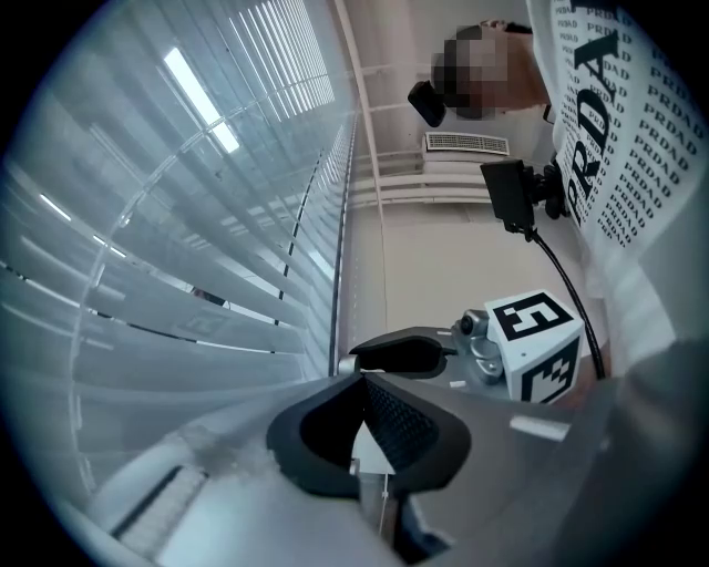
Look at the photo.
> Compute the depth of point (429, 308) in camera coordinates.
About 138.1 centimetres from the camera.
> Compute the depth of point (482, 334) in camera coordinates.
About 12.5 centimetres from the camera.
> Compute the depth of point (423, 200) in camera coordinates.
About 155.8 centimetres from the camera.
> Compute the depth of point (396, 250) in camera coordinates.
About 167.0 centimetres from the camera.
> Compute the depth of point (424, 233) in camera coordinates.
About 171.4 centimetres from the camera.
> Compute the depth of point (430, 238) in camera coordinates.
About 167.6 centimetres from the camera.
